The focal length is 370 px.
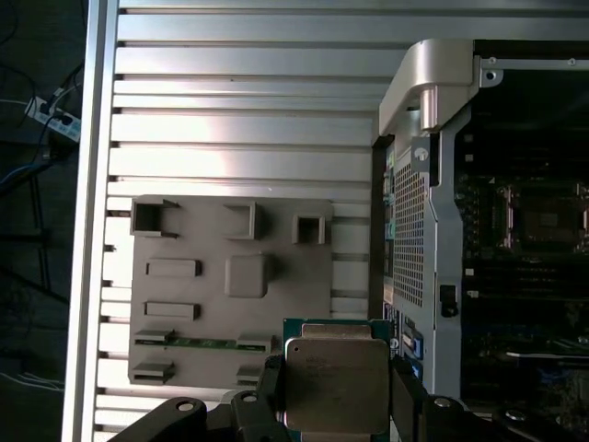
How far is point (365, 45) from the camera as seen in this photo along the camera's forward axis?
0.411 m

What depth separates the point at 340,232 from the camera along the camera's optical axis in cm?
40.1

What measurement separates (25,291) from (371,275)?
1395 mm

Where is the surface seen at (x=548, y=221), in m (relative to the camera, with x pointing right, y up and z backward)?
(0.262, 0.007, -0.369)

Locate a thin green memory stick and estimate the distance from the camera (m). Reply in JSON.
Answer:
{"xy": [203, 343], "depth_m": 0.387}

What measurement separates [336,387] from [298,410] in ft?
0.058

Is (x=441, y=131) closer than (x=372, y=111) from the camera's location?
Yes

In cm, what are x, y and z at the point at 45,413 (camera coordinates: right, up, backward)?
(-87.0, -65.4, -126.9)

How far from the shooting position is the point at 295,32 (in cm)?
41.3

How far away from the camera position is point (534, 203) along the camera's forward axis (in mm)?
371

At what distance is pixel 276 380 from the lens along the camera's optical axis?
127mm

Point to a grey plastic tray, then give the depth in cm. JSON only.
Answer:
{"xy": [304, 277], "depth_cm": 39.4}

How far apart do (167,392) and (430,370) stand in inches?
11.85

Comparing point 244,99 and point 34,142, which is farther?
point 34,142

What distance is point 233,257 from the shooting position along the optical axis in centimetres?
26.0

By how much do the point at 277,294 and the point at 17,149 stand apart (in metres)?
1.356

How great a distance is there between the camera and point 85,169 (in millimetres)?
417

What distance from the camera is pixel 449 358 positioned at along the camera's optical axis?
22.3 cm

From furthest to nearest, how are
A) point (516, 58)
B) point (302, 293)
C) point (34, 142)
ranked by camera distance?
point (34, 142) → point (302, 293) → point (516, 58)

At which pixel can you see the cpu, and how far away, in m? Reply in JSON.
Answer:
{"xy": [336, 385], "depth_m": 0.144}
